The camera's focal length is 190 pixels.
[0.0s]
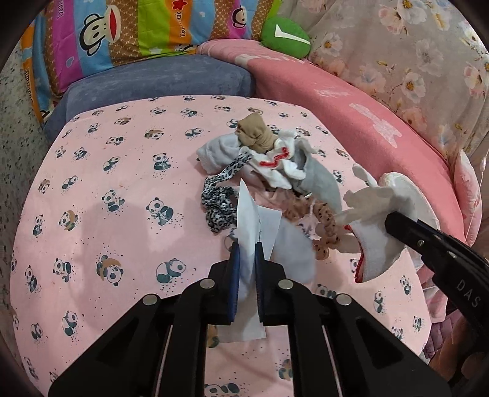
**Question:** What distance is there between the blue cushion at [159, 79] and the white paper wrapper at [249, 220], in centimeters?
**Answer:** approx. 57.4 cm

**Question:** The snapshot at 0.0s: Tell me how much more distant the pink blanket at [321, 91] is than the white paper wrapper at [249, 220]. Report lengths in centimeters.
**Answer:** approx. 39.1 cm

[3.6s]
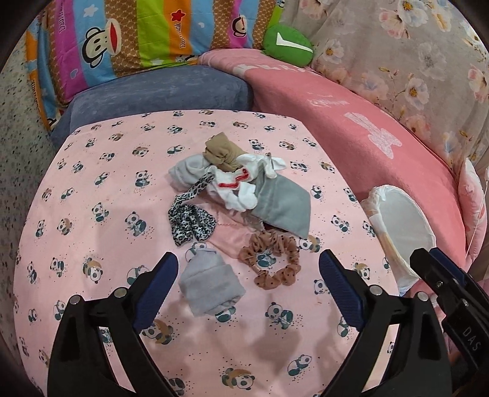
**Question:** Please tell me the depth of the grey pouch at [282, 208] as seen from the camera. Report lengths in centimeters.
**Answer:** approx. 23.8 cm

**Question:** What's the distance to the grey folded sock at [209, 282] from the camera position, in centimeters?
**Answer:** approx. 16.3 cm

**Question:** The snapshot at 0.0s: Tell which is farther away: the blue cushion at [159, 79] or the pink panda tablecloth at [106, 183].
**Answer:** the blue cushion

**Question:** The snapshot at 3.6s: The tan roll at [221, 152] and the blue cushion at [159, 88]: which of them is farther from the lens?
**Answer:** the blue cushion

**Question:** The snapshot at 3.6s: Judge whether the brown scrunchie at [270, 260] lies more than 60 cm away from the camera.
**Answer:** no

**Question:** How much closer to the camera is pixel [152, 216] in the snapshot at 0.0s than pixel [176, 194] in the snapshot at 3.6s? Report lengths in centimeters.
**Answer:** 6.6 cm

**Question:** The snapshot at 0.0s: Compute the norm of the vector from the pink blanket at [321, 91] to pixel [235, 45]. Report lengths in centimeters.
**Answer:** approx. 57.3 cm

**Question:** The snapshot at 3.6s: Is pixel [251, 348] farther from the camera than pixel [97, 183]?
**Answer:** no

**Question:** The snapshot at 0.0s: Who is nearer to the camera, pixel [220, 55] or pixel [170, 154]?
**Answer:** pixel [170, 154]

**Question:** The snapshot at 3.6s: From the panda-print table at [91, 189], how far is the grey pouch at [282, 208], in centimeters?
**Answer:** approx. 30.4 cm

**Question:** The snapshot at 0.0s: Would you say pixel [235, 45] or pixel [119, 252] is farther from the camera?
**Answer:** pixel [235, 45]

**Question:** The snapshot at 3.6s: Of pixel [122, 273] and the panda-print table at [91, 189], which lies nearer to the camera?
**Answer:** pixel [122, 273]

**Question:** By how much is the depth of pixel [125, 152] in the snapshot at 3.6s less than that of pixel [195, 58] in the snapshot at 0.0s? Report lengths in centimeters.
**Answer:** 36.9 cm

